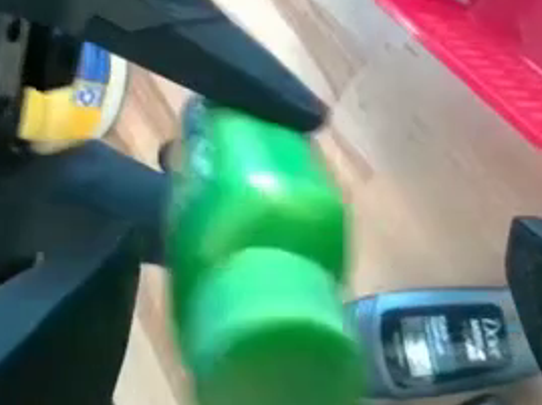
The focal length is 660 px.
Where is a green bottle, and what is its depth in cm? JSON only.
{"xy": [258, 208], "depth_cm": 9.3}
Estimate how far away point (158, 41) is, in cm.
13.2
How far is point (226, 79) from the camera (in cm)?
13.2
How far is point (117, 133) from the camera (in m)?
0.522
